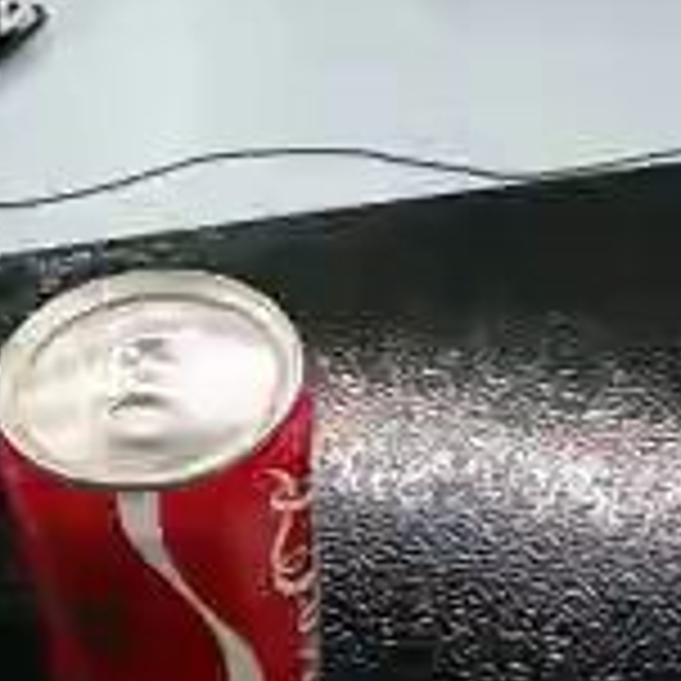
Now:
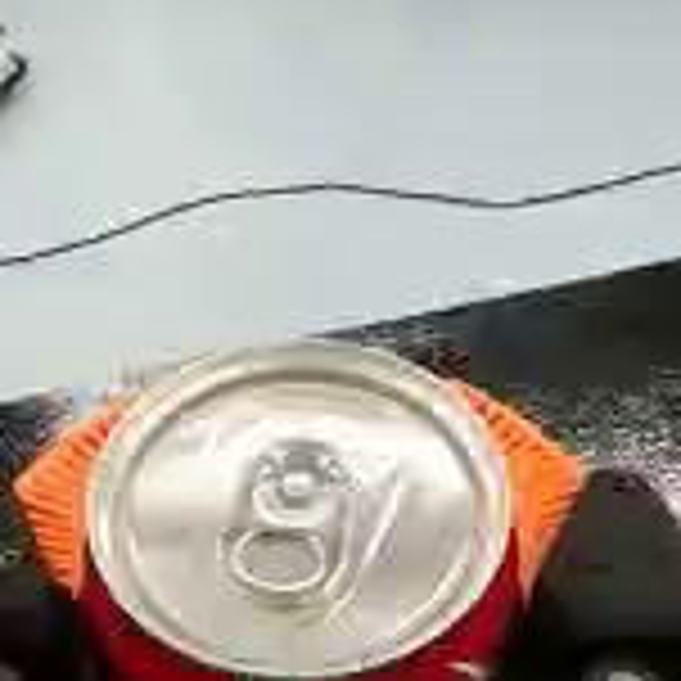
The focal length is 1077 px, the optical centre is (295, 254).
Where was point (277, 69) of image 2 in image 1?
[293, 35]
